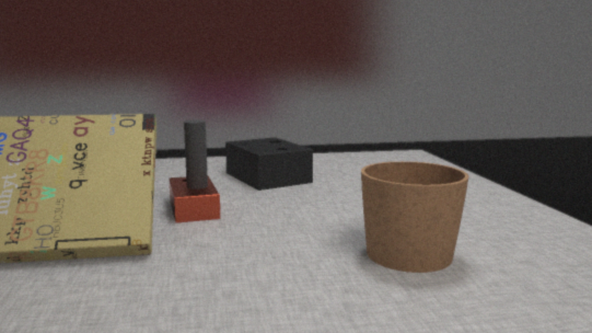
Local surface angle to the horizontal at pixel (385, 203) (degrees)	85
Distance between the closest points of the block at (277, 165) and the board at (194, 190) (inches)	1.8
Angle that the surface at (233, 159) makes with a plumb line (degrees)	0
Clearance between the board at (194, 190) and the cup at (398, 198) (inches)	4.6
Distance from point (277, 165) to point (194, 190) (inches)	4.0
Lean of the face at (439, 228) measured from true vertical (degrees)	6
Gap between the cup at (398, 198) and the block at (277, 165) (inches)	6.0
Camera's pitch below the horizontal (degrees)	13
